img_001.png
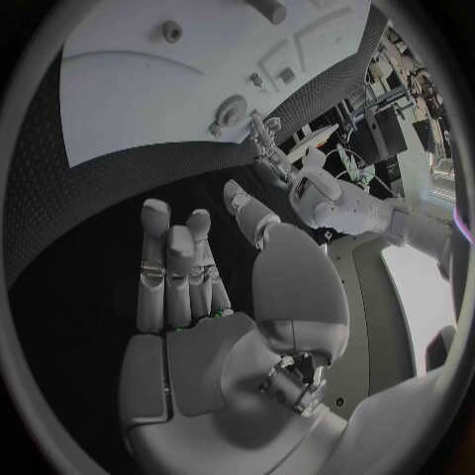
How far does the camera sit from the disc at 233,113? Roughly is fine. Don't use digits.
nineteen centimetres

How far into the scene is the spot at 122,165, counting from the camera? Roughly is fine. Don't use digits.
fifteen centimetres

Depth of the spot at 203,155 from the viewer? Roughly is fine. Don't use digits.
thirty-one centimetres

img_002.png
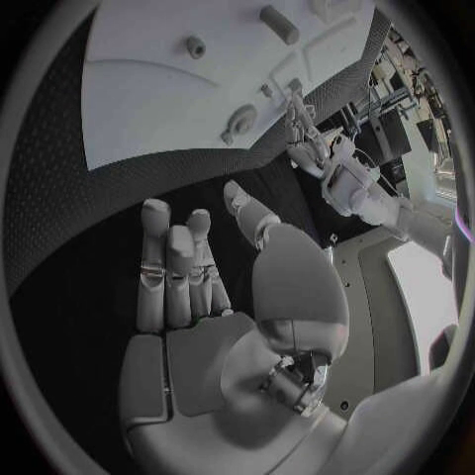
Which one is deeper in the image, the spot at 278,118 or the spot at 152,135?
the spot at 278,118

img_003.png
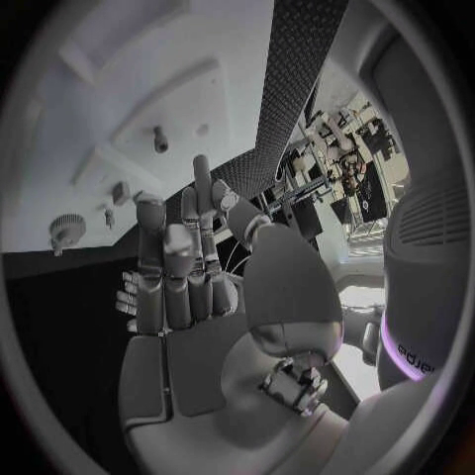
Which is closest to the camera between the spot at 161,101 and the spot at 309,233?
the spot at 161,101

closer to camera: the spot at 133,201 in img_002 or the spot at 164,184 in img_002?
the spot at 133,201 in img_002

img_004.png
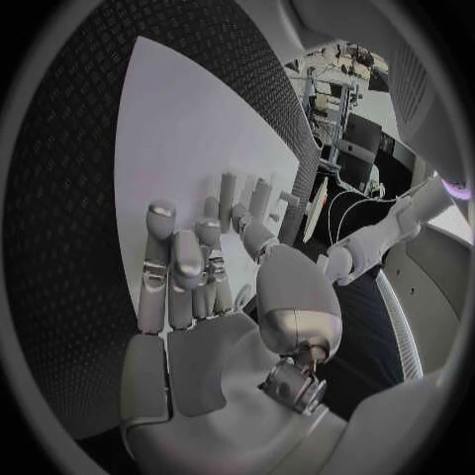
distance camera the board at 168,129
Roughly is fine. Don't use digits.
eight centimetres

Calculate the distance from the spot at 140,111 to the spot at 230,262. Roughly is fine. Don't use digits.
twenty centimetres

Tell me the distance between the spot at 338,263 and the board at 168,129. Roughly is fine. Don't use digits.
forty-four centimetres

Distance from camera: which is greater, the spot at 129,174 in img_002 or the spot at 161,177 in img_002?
the spot at 161,177 in img_002

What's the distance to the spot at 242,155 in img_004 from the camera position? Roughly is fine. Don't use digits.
fifteen centimetres

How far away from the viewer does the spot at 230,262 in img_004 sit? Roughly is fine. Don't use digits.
twenty-three centimetres

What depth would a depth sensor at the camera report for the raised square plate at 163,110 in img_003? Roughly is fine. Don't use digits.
nine centimetres

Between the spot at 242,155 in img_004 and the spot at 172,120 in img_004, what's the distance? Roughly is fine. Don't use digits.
nine centimetres

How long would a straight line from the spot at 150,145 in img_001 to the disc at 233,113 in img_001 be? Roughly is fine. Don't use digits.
fourteen centimetres

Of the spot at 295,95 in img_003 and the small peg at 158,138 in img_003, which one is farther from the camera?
the spot at 295,95 in img_003

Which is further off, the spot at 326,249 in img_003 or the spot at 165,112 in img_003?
the spot at 326,249 in img_003

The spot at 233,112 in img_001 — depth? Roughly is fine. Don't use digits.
nineteen centimetres

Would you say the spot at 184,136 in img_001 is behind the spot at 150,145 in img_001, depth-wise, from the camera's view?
yep

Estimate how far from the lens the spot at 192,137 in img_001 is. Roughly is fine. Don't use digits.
twenty-one centimetres

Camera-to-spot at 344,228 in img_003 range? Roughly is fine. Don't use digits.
two hundred eighty-four centimetres

